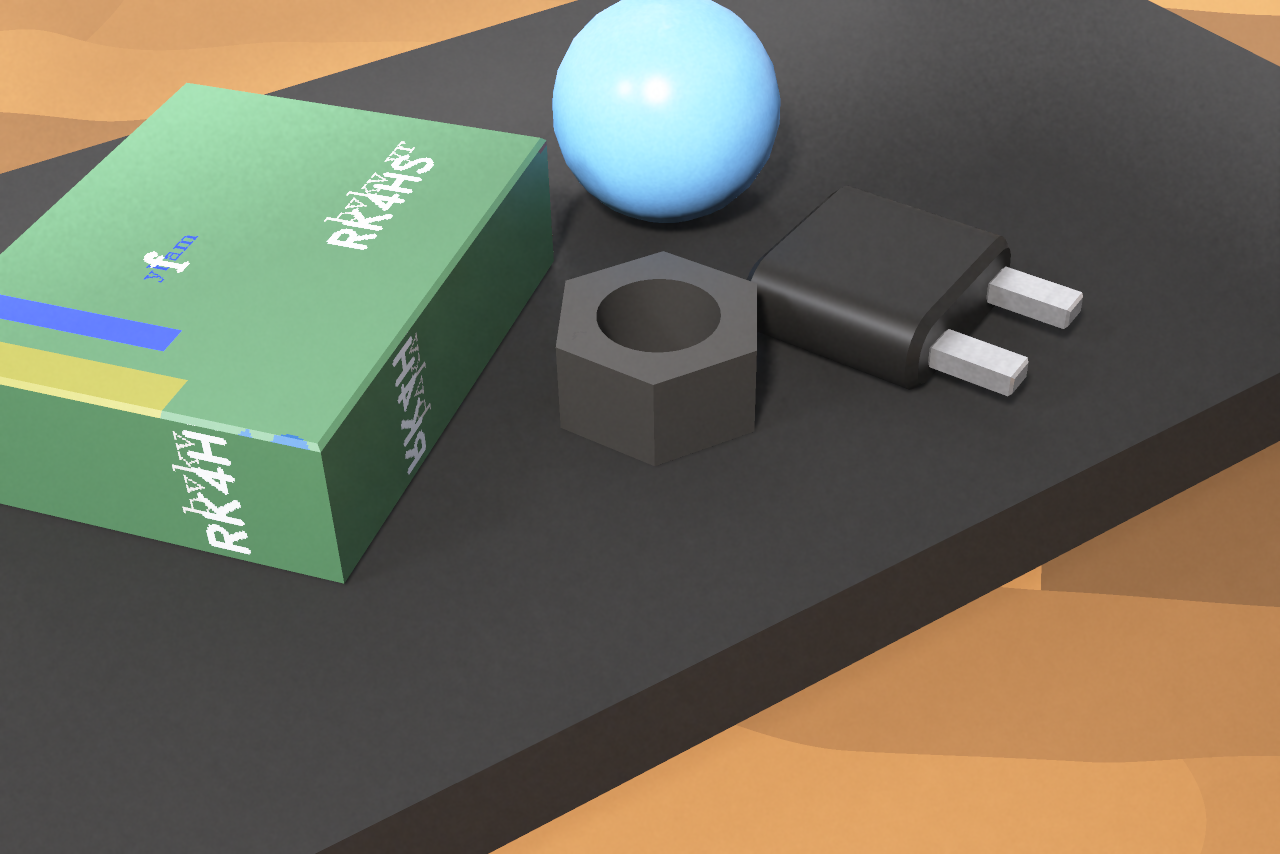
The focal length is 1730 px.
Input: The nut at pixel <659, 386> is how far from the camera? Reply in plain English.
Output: About 269 mm.
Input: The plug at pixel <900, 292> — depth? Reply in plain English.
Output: Close to 290 mm.
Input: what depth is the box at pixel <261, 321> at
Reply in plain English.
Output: About 266 mm from the camera.
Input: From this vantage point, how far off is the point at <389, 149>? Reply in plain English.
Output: 304 mm.
